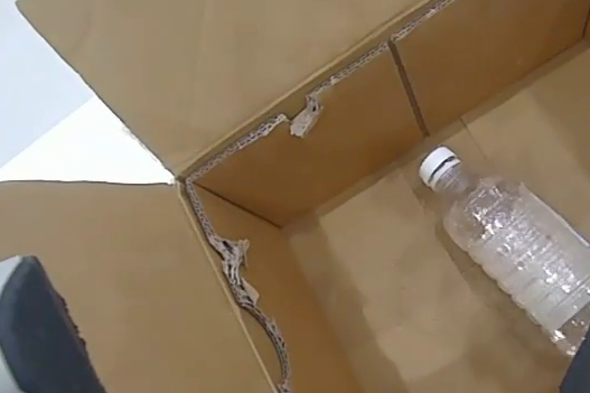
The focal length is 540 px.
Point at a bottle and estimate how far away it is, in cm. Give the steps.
Position in the image: (508, 231)
Endpoints: (485, 270), (549, 206)
Size in the image = √((549 - 485)² + (270 - 206)²) = 91 px
Physical size ≈ 6.4 cm
Distance = focal length · physical size / size in the image = 540 · 6.4 / 91 = 38.0 cm
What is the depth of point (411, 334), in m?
0.435
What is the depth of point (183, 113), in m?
0.314
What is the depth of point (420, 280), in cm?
43.8
